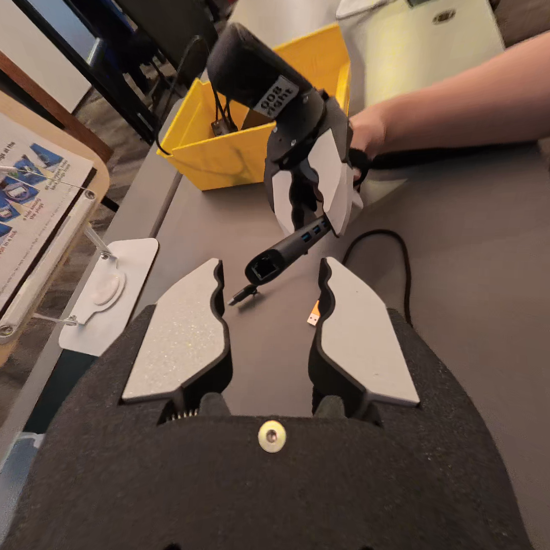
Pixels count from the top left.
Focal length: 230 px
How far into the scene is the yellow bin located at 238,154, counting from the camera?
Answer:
14.2 in
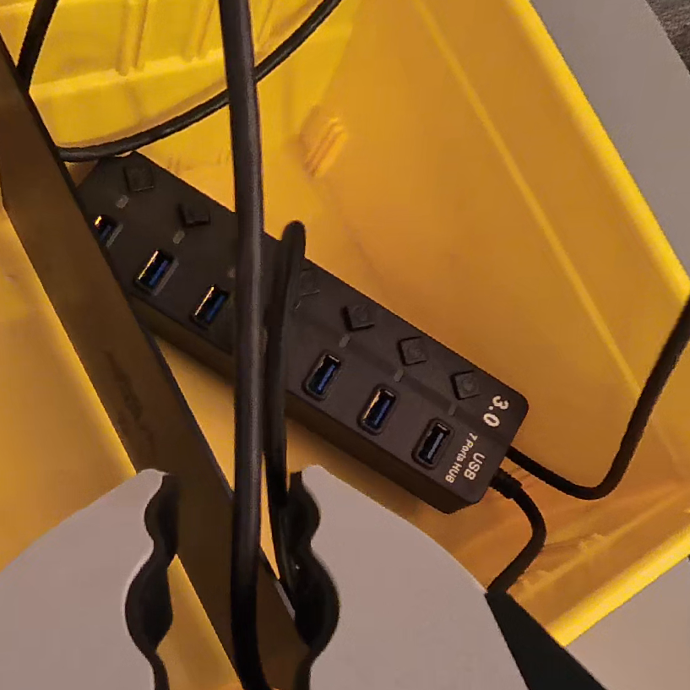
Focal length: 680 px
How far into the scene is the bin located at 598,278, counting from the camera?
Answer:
9.2 in
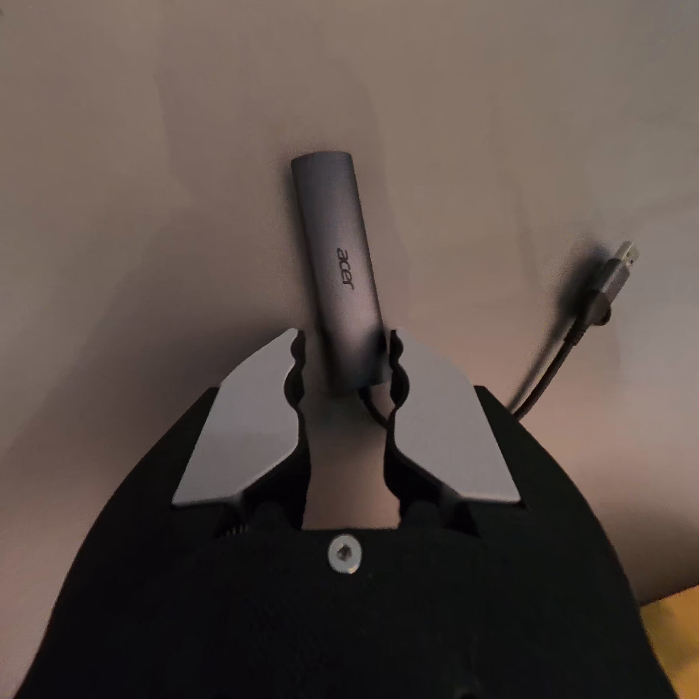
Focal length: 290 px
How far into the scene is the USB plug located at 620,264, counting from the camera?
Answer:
5.9 in
